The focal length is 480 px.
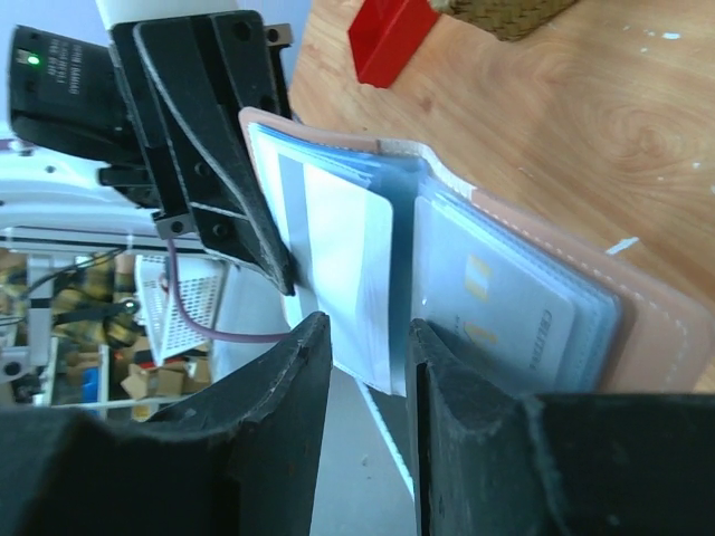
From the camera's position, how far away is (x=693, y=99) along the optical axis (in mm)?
207

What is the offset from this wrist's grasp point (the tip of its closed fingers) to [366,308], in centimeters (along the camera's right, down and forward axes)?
(0.0, -0.4, 0.8)

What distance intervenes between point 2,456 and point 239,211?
0.177m

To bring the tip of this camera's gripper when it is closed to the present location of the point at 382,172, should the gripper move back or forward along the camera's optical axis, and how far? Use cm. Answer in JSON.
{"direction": "back", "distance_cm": 2.1}

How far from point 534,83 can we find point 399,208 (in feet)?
0.705

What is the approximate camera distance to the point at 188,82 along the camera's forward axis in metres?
0.199

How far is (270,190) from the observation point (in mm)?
169

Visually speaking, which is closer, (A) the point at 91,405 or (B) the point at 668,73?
(B) the point at 668,73

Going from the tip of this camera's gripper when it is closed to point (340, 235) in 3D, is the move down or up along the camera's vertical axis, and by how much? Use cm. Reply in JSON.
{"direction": "up", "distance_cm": 2.7}

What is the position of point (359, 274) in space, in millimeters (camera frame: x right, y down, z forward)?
(1, 2, 152)

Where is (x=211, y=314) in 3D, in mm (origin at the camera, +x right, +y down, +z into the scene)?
(-289, 93, 976)

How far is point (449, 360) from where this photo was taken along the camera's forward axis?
4.00 inches

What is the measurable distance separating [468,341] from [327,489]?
0.432 meters

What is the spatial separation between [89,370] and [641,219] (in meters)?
4.652

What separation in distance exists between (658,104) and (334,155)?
0.181 m

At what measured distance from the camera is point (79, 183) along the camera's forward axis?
354 millimetres

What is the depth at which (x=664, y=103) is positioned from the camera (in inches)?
8.62

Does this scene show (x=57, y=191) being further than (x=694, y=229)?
Yes

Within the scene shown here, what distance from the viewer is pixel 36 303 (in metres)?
0.793

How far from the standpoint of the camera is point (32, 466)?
0.034m

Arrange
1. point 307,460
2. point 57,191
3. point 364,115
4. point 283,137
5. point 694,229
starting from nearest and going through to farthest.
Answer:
point 307,460
point 283,137
point 694,229
point 57,191
point 364,115

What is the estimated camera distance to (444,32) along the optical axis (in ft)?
1.232

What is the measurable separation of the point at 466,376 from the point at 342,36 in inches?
21.02

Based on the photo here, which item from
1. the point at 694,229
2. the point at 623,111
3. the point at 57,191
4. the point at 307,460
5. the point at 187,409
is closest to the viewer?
the point at 187,409

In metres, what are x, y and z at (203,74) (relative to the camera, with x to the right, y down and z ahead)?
(-0.063, -0.080, 0.201)

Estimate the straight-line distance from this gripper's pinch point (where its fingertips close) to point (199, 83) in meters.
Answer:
0.126

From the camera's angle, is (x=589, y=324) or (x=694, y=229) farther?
(x=694, y=229)
